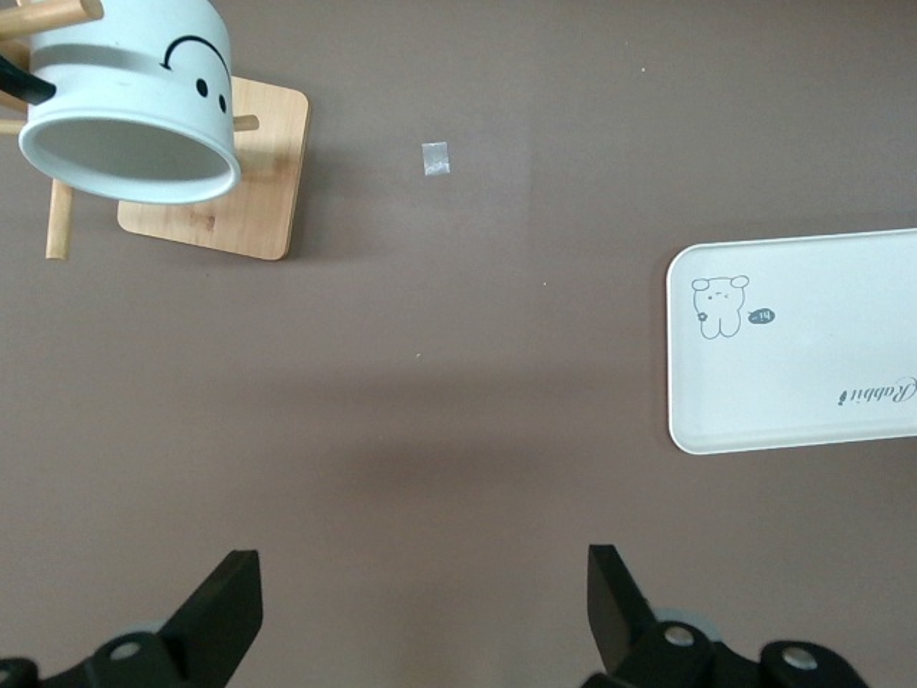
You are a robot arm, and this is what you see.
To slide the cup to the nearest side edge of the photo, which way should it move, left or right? left
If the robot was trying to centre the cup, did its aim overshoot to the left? no
